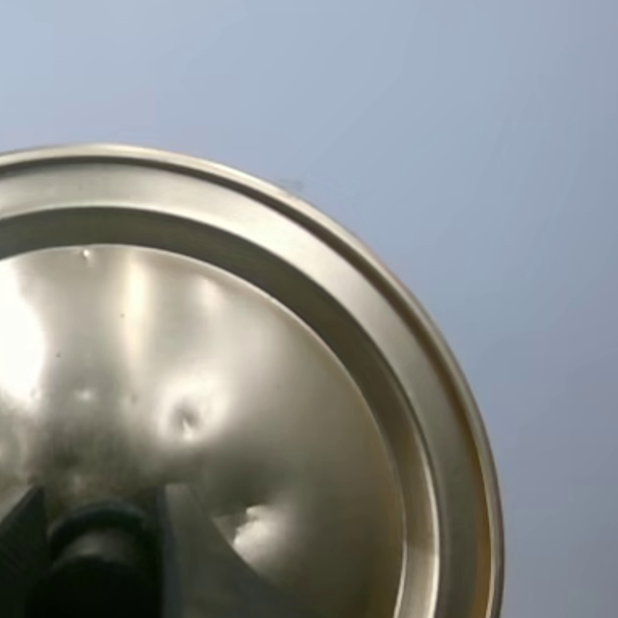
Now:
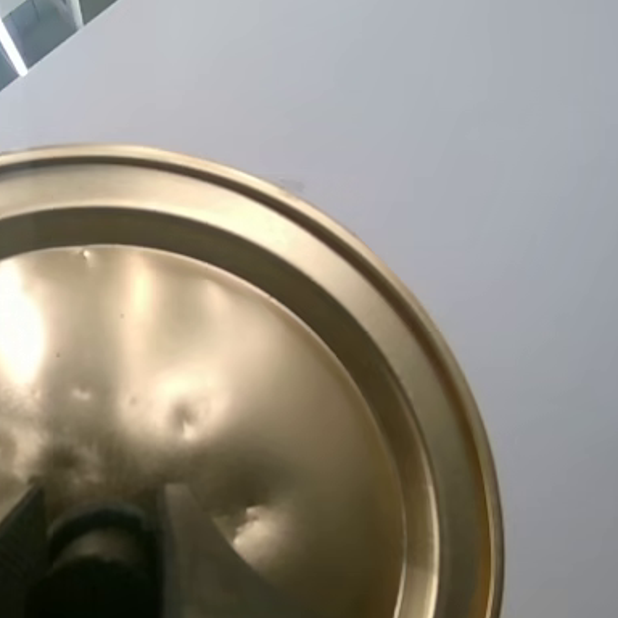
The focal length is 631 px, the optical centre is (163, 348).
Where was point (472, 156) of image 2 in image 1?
[418, 75]
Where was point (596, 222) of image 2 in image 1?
[546, 140]
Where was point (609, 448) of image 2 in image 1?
[563, 371]
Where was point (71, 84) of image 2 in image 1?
out of view
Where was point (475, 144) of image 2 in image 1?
[421, 61]
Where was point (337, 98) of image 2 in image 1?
[275, 17]
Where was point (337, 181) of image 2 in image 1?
[279, 106]
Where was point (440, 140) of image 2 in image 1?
[385, 59]
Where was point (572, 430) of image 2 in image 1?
[526, 355]
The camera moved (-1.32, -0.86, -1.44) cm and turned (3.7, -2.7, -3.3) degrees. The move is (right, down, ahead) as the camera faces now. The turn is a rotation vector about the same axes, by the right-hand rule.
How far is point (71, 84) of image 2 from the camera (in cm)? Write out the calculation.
Same point in image 1: out of view, so can't triangulate
Depth ≈ 33.1 cm
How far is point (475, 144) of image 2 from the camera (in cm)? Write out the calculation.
Same point in image 1: (421, 61)
Lens distortion: small
Corrected for the turn = (421, 61) rotated by (-3.7, 2.7, 3.3) degrees = (464, 119)
Disparity in y = 119 − 144 = -25 px
Pixels from centre = 119 − 348 = -229 px
Depth = (focal length × move down − pixels from centre × move ahead) / disparity = (631 × (-0.86) − (-229) × (-1.44)) / (-25) = (-542.66 − 329.76) / (-25) = -872.42 / (-25) = 34.9 cm
